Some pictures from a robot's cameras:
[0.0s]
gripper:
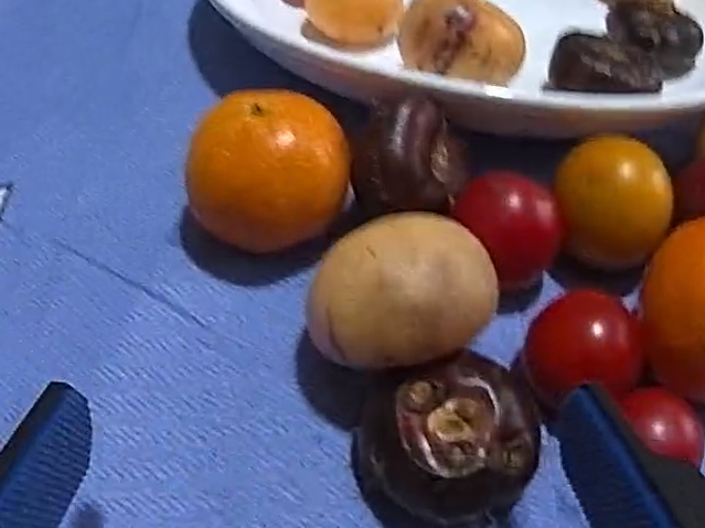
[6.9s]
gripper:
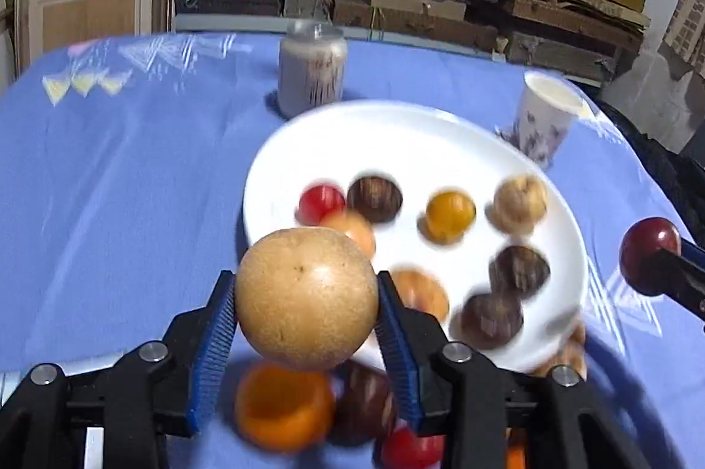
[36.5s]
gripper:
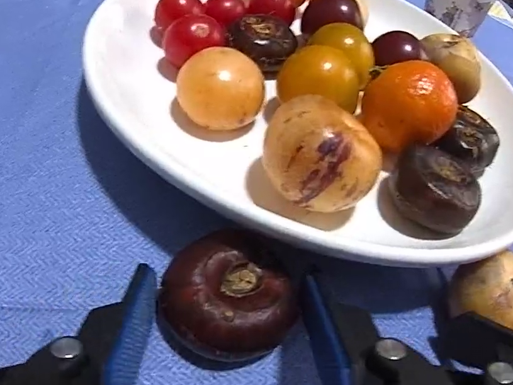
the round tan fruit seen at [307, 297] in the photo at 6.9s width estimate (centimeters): 4.1
